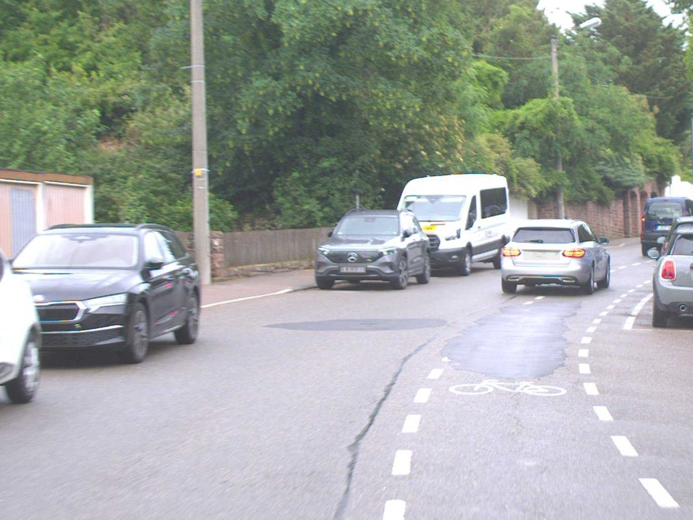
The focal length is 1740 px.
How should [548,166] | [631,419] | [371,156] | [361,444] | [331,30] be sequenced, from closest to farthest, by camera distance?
1. [361,444]
2. [631,419]
3. [331,30]
4. [371,156]
5. [548,166]

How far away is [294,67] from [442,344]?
25.9m

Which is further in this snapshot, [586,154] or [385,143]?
[586,154]

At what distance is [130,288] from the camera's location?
18891mm

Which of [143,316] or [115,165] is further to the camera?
[115,165]

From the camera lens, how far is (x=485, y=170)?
2102 inches

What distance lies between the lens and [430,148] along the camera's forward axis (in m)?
51.2

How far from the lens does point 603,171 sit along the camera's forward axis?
74031 millimetres

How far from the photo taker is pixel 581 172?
75456 millimetres

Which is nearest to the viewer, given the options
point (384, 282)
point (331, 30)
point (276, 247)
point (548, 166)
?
point (384, 282)

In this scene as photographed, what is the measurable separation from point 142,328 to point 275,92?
2846cm

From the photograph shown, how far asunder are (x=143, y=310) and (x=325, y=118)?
31.1 m

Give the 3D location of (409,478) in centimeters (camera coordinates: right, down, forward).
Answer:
(39, 136, 1090)

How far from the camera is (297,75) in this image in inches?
1868

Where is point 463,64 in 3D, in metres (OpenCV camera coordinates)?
(3.20, -5.31, 47.42)

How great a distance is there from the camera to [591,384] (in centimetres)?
1752

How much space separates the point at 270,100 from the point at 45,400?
32148 mm

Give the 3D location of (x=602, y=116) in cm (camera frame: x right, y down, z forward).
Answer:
(1095, -608, 7407)

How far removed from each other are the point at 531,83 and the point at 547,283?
152 ft

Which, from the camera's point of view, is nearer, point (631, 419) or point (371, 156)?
point (631, 419)

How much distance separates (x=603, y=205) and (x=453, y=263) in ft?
109

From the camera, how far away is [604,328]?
26591 millimetres

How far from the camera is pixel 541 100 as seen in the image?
251 feet
